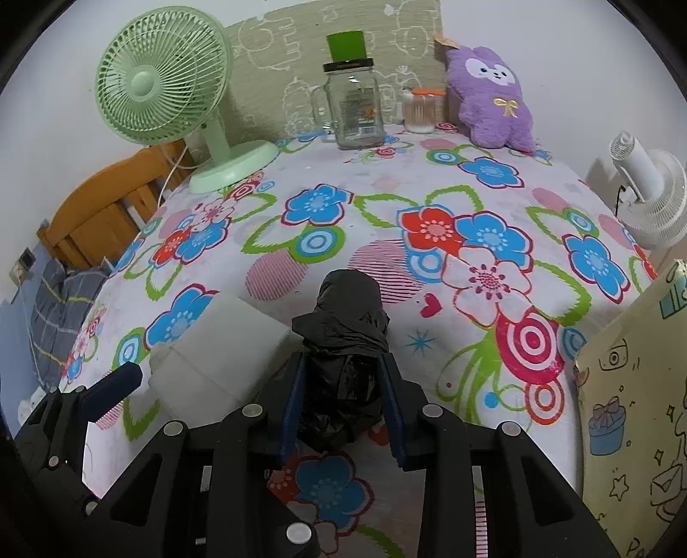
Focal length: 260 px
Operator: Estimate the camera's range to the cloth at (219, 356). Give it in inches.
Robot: 5.4 in.
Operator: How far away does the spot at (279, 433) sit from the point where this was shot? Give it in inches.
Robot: 2.7 in.
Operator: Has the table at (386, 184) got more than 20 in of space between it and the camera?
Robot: No.
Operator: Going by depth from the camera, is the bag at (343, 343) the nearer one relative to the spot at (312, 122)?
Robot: Yes.
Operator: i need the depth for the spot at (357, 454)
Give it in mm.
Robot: 115 mm.
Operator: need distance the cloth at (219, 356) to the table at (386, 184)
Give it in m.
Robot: 0.234 m.
